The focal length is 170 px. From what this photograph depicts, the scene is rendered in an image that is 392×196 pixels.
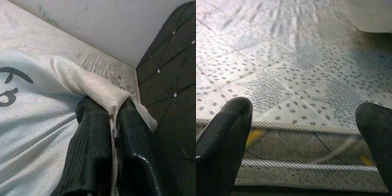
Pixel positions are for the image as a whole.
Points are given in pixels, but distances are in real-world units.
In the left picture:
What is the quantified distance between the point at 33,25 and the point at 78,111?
109.8cm

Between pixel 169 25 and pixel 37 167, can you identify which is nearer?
pixel 37 167

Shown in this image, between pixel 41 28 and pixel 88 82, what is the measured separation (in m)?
1.089

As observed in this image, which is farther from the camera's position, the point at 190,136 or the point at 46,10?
the point at 46,10

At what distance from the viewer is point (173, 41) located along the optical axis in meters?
0.829

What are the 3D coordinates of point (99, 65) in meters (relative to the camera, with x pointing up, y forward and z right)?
(0.188, 0.981, 0.010)

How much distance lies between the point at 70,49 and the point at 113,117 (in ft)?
3.183

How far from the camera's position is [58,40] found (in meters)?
0.998

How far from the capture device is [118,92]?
0.280 feet

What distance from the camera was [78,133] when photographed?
0.067 meters

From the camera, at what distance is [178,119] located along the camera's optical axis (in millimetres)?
527

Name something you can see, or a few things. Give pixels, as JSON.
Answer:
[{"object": "pale wall", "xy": [99, 24]}]

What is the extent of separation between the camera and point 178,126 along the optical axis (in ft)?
1.692

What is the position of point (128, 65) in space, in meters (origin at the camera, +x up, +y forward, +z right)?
(0.233, 1.217, 0.223)

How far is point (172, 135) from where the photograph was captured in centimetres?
52.1

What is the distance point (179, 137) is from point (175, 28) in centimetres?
63.4

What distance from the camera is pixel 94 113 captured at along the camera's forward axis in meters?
0.073

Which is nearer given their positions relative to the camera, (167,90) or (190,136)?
(190,136)
